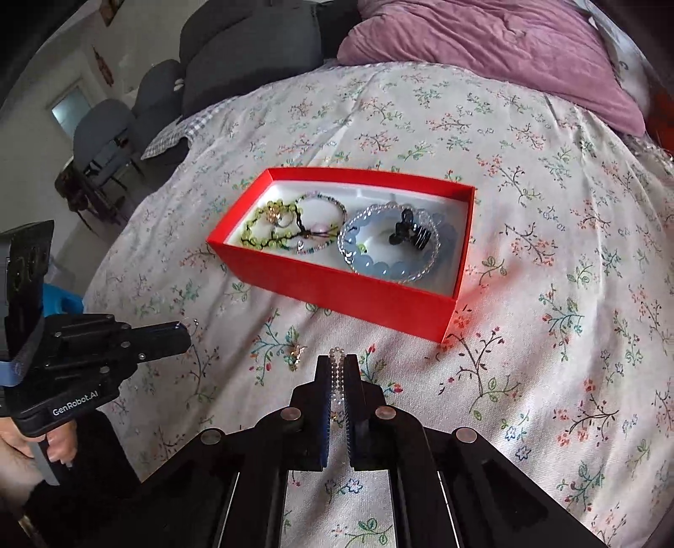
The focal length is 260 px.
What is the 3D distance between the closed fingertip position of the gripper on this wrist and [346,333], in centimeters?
5.1

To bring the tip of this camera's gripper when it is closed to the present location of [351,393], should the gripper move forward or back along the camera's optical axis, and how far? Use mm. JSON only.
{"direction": "back", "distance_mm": 39}

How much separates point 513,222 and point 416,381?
0.545 ft

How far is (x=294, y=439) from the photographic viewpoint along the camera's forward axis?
0.072 m

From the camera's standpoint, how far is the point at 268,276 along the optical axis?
186mm

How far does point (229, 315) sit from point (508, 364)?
0.711 ft

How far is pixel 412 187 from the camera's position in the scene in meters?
0.170

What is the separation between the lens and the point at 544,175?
0.650 ft

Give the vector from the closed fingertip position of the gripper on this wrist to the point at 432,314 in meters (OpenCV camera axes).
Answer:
(0.049, -0.027, 0.002)

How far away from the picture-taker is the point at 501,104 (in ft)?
0.815

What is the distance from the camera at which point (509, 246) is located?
17.8cm

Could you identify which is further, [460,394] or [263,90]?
[263,90]

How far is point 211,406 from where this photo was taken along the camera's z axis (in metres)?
0.168

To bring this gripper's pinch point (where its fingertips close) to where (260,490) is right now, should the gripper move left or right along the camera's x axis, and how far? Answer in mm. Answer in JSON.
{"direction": "left", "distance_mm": 20}

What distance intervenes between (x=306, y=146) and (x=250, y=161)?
0.091 m

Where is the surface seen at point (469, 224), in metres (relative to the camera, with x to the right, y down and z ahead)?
(0.076, -0.042, 0.132)

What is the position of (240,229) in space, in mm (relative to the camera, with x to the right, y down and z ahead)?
(-81, -56, 200)

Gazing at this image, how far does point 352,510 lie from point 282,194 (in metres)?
0.243

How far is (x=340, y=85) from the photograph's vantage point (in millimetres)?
367

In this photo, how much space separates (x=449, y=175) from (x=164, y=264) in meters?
0.341

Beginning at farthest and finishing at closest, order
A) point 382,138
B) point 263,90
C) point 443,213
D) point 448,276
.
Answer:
point 263,90 > point 382,138 > point 443,213 > point 448,276

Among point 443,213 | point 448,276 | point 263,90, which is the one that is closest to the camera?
point 448,276

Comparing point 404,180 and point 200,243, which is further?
point 200,243

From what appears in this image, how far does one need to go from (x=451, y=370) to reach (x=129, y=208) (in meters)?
2.176

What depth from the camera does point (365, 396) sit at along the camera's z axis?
88mm

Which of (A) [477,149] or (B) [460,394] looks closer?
(B) [460,394]

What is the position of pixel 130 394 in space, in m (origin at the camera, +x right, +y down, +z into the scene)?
(-0.213, 0.101, 0.189)
